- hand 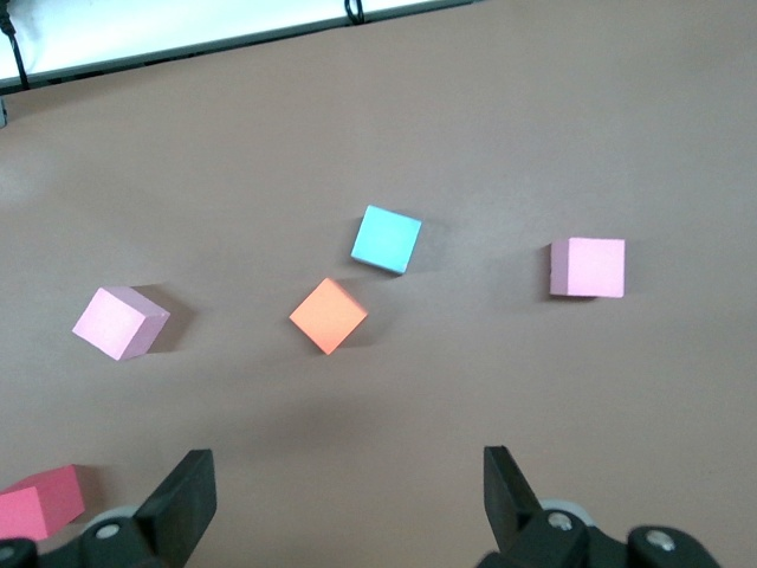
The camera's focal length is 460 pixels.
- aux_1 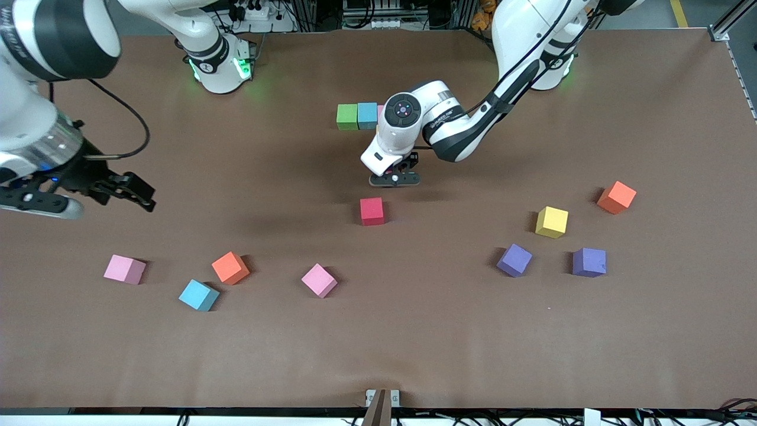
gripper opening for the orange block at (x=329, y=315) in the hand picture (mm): 61
